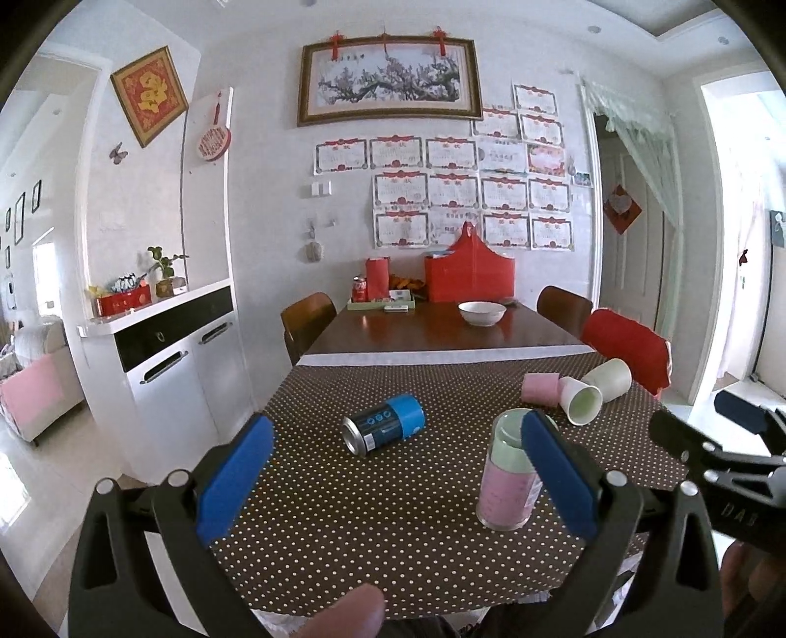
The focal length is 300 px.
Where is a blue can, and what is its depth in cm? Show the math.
Position in the image: (386, 430)
Endpoints: (374, 407), (391, 443)
Size in pixels = √((391 − 374)² + (443 − 407)²) = 40 px
Actual size ≈ 5.9 cm
Depth = focal length × actual size ÷ size in pixels = 300 × 5.9 ÷ 40 = 44.2 cm
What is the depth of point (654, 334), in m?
0.636
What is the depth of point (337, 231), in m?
1.501
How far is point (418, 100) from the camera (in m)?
1.263
